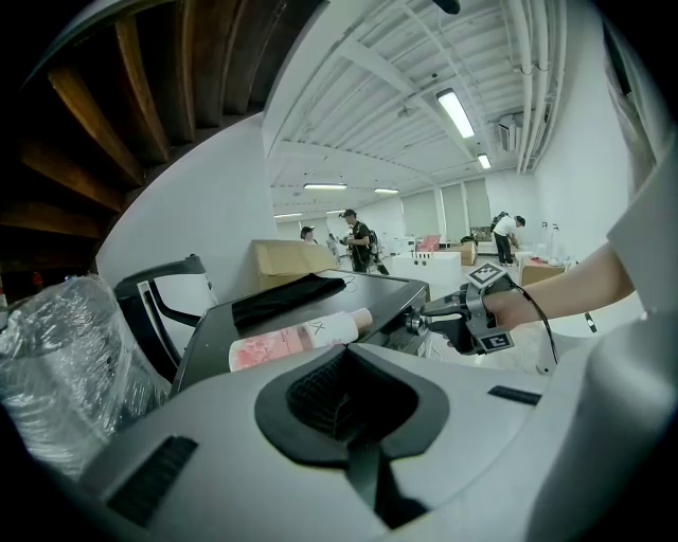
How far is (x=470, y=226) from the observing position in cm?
403.6

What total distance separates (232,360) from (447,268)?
3467 mm

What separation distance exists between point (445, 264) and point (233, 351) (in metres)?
3.455

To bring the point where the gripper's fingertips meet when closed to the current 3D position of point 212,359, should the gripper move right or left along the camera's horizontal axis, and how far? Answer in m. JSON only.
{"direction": "left", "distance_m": 0.241}

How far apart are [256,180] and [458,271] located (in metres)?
3.875

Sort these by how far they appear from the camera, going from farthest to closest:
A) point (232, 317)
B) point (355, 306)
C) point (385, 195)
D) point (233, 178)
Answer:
point (385, 195)
point (233, 178)
point (232, 317)
point (355, 306)

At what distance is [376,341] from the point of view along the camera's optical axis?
258 millimetres

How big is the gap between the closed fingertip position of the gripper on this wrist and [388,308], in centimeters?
22.8

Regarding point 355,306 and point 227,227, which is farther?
point 227,227

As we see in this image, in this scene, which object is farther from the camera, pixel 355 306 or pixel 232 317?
pixel 232 317

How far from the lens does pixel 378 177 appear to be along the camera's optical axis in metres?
3.994

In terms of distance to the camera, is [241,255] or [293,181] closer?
[241,255]

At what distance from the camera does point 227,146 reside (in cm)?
106.3

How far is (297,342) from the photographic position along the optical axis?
19.7cm

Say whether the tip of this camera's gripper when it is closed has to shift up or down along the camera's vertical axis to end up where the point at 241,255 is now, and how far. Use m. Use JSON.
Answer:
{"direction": "up", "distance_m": 0.176}

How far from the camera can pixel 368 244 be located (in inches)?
96.45

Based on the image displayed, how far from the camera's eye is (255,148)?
1257 mm

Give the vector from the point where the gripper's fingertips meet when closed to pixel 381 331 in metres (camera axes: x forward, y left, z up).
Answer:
(0.152, -0.063, -0.056)

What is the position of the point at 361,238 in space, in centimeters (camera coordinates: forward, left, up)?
(247.3, -33.1, 47.9)

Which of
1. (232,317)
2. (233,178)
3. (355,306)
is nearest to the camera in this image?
(355,306)

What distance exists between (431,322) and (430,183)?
545.1cm

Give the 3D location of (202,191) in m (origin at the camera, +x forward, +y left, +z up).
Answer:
(1.022, 1.166, 0.662)

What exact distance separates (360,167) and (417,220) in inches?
102.65

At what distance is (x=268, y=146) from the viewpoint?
64.83 inches

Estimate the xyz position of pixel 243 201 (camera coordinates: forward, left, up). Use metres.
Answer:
(1.282, 0.904, 0.626)

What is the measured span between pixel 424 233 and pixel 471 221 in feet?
5.133

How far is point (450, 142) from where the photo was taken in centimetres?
218.3
